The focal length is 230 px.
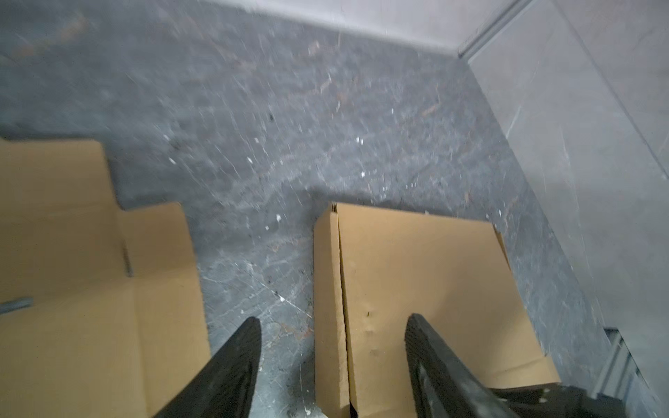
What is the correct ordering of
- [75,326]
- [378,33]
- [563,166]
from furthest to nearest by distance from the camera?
[563,166], [378,33], [75,326]

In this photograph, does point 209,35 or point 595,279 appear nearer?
point 209,35

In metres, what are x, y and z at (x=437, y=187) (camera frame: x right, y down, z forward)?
(0.176, -0.016, 0.400)

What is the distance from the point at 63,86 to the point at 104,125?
44 mm

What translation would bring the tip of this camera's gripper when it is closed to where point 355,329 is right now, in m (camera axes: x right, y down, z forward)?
(0.018, 0.051, 0.102)

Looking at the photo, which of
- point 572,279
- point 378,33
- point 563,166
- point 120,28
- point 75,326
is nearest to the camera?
point 75,326

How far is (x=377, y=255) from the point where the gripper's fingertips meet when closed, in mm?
148

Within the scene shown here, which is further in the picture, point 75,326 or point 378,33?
point 378,33

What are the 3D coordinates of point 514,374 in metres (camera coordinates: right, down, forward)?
(0.193, 0.178, 0.252)

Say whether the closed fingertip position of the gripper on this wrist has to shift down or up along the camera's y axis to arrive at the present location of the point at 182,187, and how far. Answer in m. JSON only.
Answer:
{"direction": "up", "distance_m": 0.060}

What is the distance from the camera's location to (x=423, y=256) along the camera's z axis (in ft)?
0.860

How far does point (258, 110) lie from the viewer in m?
0.288

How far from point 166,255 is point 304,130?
19.9cm

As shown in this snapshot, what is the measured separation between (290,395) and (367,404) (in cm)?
7.5

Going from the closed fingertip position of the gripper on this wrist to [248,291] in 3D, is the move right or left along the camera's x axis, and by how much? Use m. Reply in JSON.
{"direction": "left", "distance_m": 0.080}

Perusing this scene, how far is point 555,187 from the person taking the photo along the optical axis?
57.2 cm

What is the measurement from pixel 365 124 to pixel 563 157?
52.8cm

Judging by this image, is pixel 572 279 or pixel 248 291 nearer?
pixel 248 291

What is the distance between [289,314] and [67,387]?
152 mm

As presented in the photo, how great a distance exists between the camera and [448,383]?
0.061 m

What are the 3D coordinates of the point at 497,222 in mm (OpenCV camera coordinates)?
(314, 45, 450)

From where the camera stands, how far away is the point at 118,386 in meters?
0.165

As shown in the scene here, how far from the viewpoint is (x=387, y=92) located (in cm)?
42.3

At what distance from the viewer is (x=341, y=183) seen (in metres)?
0.311

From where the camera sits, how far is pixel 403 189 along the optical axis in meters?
0.361

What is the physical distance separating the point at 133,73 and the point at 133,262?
17.8cm

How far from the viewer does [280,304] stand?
22.9 cm
